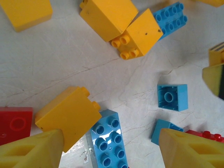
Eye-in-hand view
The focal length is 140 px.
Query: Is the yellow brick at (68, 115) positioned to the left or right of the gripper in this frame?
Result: Measured against the claw, the yellow brick at (68, 115) lies left.
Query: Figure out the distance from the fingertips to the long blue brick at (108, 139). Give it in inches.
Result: The straight-line distance between the gripper tips and the long blue brick at (108, 139) is 1.6 in.
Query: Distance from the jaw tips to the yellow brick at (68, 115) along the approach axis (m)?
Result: Looking down the gripper's axis, the fingertips are behind the yellow brick at (68, 115) by 0.012 m.
